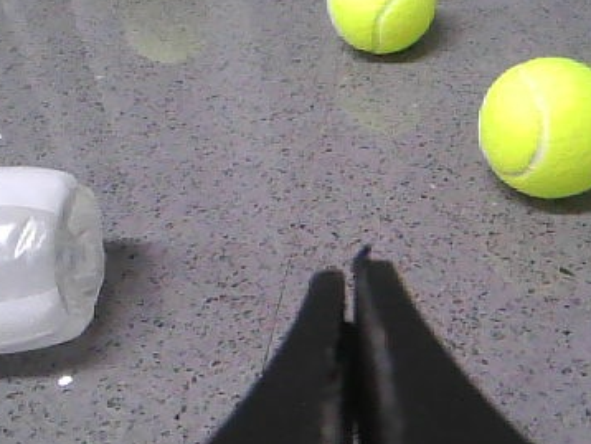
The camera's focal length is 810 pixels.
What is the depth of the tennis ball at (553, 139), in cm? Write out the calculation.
Real size ≈ 6.4 cm
Edge pixels: (553, 58), (553, 197)
Apparent size = 197 − 58 = 139 px
Distance = focal length × real size / apparent size = 810 × 6.4 / 139 = 37.3 cm
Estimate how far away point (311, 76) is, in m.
0.50
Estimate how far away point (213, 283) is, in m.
0.36
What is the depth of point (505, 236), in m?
0.37
